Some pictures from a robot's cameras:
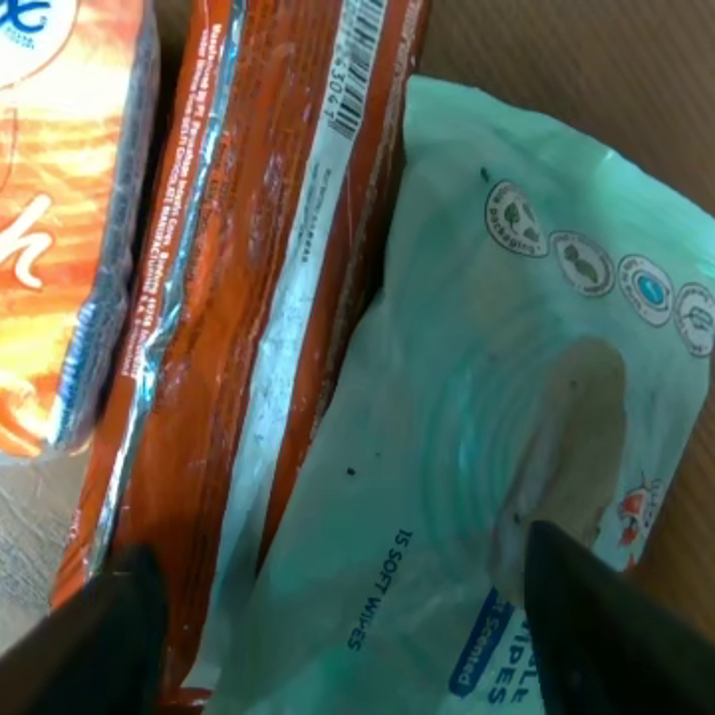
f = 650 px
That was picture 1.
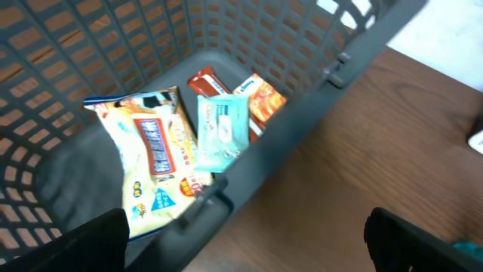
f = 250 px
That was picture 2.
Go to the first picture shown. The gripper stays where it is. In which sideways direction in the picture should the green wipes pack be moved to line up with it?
left
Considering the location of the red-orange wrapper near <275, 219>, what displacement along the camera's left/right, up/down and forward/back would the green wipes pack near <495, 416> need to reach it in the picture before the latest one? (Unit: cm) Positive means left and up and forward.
3.5, 3.1, -0.2
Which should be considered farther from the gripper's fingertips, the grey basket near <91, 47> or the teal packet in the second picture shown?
grey basket
